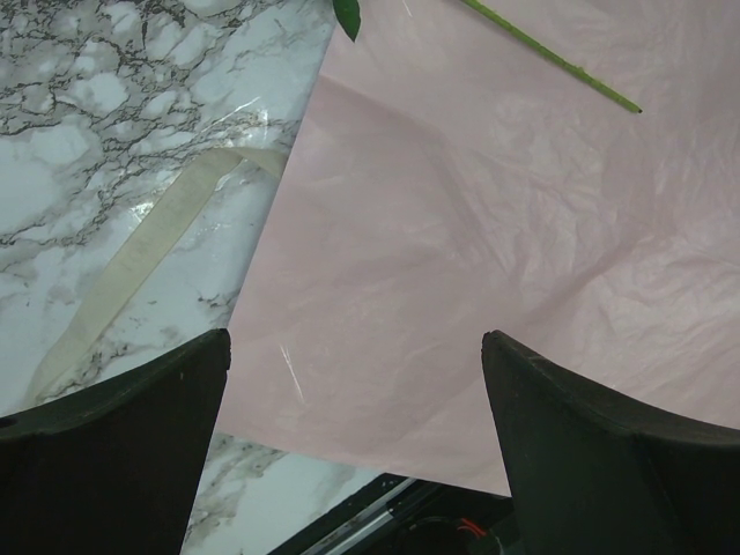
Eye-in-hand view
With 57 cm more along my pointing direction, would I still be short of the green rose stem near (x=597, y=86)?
No
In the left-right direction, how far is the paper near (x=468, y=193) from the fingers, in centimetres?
7.9 cm to the right
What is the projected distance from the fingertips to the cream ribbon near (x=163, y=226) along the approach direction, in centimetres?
Roughly 14.6 cm
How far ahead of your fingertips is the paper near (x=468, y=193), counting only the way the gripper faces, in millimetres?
Roughly 189 mm
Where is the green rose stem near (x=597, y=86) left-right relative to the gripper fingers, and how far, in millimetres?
173 mm to the right
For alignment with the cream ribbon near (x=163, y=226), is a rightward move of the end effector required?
No
